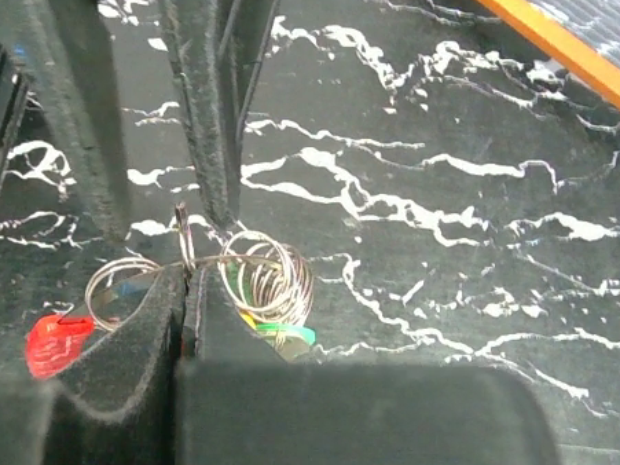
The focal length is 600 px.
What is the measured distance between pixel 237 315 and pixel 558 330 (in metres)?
0.283

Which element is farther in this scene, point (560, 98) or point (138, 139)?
point (560, 98)

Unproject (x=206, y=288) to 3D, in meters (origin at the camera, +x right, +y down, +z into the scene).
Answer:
(-0.022, 0.012, 0.123)

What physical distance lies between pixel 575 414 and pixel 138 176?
0.264m

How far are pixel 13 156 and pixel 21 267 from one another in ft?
0.238

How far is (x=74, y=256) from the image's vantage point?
31.0 centimetres

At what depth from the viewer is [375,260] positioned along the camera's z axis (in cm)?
34.5

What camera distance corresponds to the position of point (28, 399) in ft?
0.104

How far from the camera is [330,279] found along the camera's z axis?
1.095 feet

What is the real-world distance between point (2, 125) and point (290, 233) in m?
0.186

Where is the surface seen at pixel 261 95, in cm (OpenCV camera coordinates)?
(-3.2, -8.8, 38.2)

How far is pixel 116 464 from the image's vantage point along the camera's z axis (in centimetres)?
4.8

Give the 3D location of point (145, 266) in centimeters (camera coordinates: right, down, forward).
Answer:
(-8.9, 1.8, 31.3)

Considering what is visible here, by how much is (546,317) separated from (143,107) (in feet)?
0.862

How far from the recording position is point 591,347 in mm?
346

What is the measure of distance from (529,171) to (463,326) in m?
0.118

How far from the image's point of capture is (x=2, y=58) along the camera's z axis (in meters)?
0.350

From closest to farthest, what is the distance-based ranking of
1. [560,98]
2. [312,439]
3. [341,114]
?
1. [312,439]
2. [341,114]
3. [560,98]

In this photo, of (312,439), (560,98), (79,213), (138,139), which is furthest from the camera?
(560,98)

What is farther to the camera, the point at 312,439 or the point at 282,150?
the point at 282,150

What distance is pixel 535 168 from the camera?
39.4 centimetres

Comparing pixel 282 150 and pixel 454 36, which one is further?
pixel 454 36

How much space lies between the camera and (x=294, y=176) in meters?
0.359
